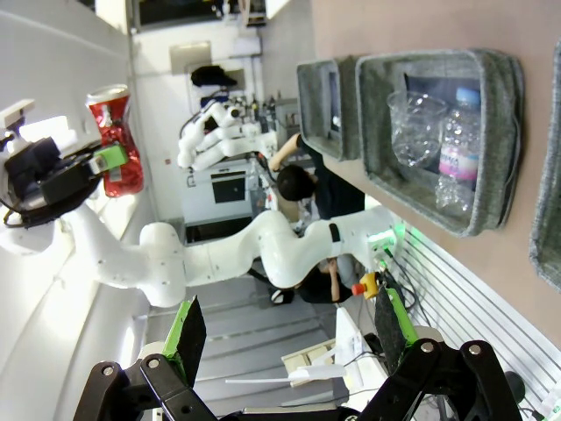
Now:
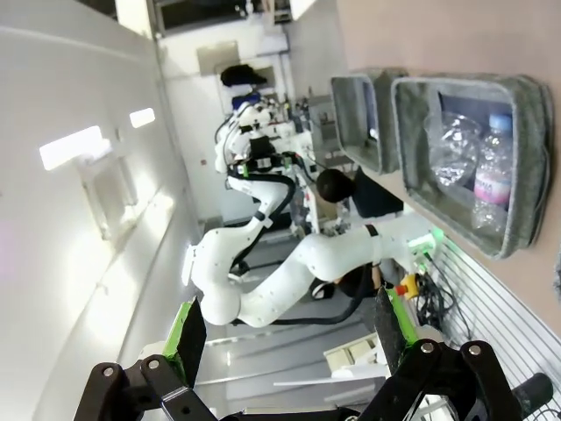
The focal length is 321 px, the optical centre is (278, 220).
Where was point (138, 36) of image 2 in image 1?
[114, 29]
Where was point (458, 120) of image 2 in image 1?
[423, 99]
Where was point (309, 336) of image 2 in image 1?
[268, 341]
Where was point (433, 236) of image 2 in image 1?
[394, 232]
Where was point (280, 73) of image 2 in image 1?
[251, 76]
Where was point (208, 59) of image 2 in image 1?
[180, 58]
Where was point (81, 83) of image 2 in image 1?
[52, 71]
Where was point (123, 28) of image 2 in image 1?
[99, 20]
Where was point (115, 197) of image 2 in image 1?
hidden
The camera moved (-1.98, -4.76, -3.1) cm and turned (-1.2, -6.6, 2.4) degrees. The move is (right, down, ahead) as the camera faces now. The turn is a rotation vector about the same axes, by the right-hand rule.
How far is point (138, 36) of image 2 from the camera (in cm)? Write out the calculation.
Same point in image 1: (114, 29)
Lens distortion: too large to triangulate
Depth ≈ 416.0 cm
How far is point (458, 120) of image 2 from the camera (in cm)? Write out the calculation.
Same point in image 1: (423, 99)
Lens distortion: too large to triangulate
Depth ≈ 44.5 cm
